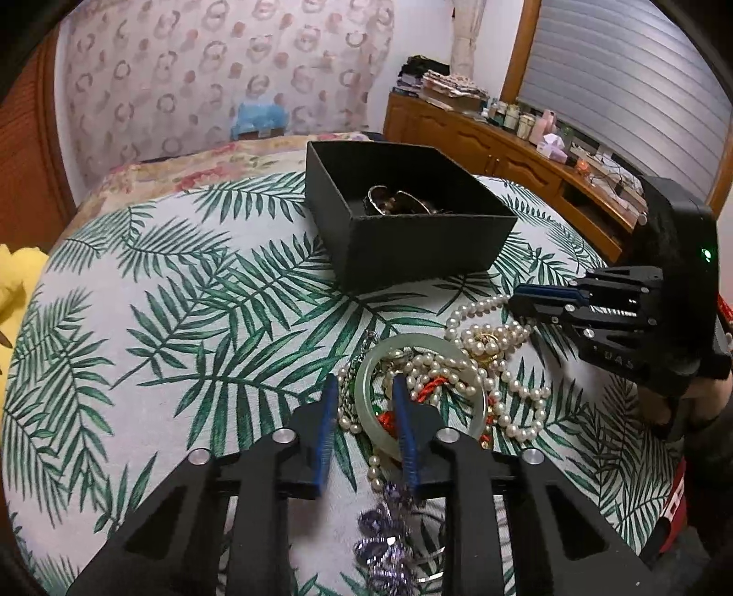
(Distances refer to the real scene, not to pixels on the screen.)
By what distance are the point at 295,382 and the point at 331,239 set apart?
9.3cm

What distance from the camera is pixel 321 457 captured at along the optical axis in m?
0.073

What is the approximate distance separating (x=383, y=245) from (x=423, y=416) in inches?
3.78

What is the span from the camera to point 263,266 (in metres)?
0.182

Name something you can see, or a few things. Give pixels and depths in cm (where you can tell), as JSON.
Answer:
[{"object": "wooden dresser", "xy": [527, 156], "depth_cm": 101.4}, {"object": "black open box", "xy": [408, 229], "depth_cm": 15.0}, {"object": "purple hair comb", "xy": [390, 546], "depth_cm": 8.3}, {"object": "floral cover", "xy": [206, 165], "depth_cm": 91.3}, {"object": "pale green jade bangle", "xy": [422, 394]}, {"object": "pearl necklace", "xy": [495, 349]}]

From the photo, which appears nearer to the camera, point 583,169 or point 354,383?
point 354,383

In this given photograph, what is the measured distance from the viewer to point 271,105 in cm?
145.4

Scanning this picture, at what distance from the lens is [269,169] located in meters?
0.918

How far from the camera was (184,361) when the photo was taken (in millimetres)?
129

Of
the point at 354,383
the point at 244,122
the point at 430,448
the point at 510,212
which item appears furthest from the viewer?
the point at 244,122

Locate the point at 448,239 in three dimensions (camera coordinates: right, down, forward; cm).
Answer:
(5.1, -4.6, 16.7)

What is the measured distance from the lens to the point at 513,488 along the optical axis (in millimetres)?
61

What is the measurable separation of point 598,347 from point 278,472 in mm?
166

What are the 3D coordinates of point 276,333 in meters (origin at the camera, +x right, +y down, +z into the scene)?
(-0.050, 0.012, 0.152)

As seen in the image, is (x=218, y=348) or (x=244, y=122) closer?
(x=218, y=348)

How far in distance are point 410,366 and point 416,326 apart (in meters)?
0.033

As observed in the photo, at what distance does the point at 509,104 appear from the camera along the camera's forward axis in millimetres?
1293

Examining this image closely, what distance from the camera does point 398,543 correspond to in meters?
0.084
